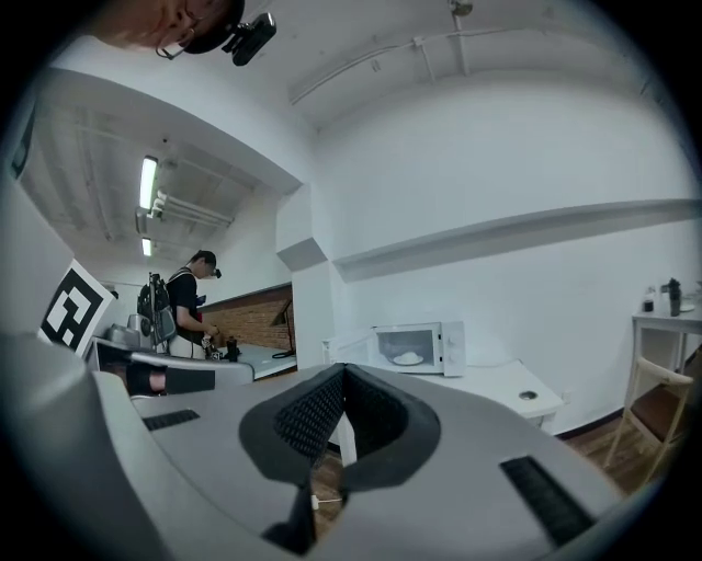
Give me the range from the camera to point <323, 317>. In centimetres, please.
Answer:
approx. 116.0 cm
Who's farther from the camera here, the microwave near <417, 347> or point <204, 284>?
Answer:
point <204, 284>
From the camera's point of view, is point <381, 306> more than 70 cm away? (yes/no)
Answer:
yes
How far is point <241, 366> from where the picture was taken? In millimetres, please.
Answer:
approx. 124 mm
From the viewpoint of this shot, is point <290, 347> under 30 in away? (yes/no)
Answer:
no
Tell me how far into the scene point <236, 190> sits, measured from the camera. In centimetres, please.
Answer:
approx. 223.7 cm
